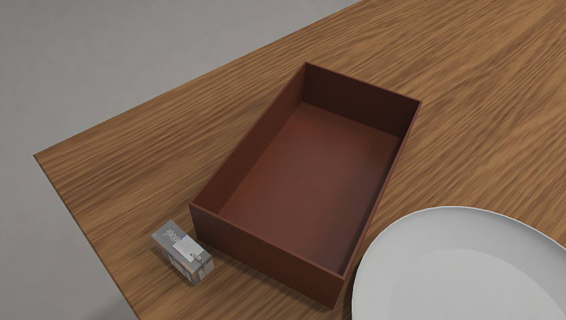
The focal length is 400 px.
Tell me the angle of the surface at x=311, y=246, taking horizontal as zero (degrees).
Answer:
about 0 deg
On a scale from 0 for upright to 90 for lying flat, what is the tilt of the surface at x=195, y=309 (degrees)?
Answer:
about 90 deg
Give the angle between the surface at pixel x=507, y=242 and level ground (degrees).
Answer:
about 27 deg
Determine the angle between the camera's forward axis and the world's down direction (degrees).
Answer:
about 40 deg
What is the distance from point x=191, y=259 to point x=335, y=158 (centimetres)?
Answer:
about 20.5 cm
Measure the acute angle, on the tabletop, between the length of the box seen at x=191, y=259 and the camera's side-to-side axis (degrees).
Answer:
about 40 deg
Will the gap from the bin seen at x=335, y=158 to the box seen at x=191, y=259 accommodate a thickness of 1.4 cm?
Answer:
nope
